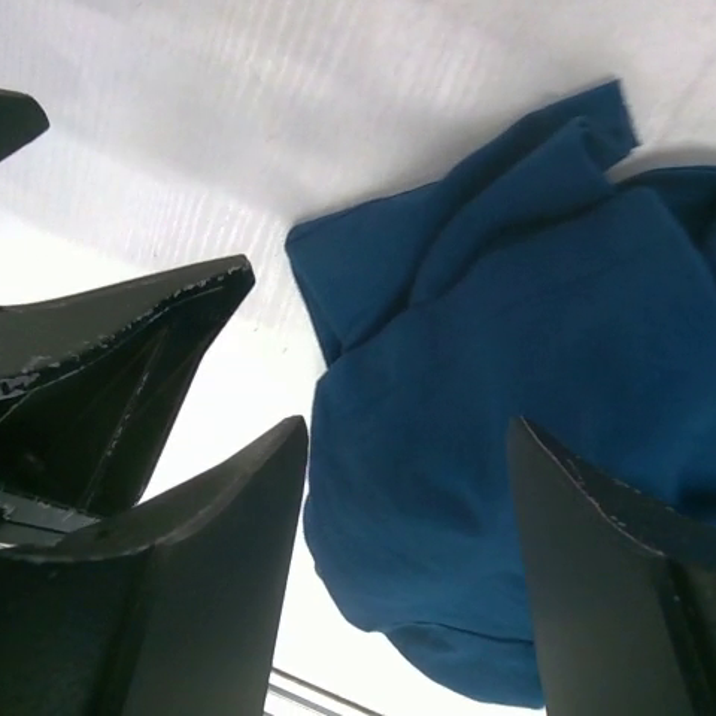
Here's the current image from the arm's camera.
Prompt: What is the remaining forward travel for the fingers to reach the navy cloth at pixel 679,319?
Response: approximately 0.032 metres

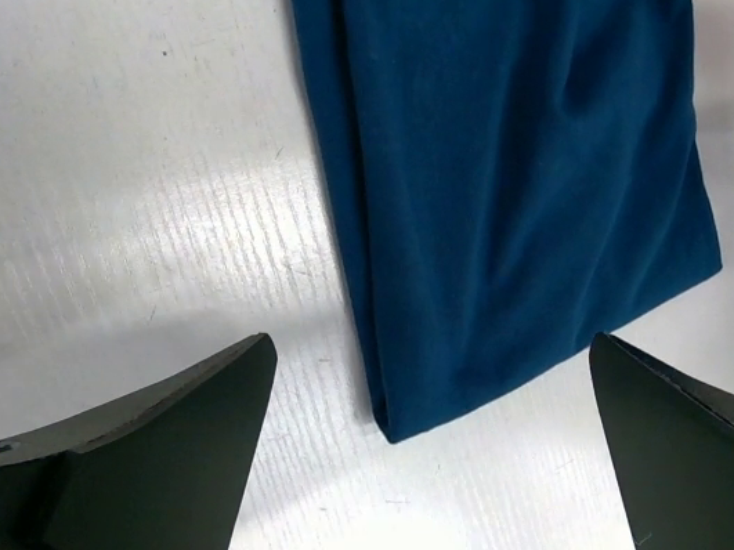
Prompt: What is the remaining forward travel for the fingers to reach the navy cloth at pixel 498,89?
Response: approximately 0.109 metres

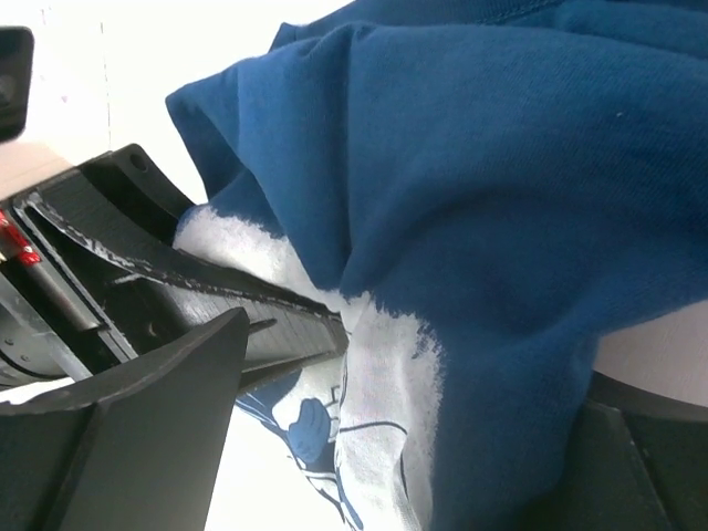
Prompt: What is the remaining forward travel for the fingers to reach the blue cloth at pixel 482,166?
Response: approximately 0.005 metres

